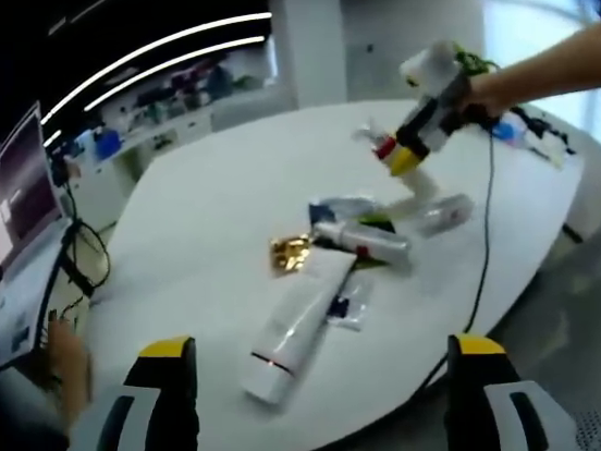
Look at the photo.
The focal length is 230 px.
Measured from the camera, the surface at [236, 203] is 17.2 inches away.
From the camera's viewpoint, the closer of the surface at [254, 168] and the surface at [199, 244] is the surface at [199, 244].
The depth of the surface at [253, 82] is 140.6 inches.
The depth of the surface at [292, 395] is 6.5 inches.
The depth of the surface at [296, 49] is 82.4 inches.
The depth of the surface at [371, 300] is 9.2 inches.
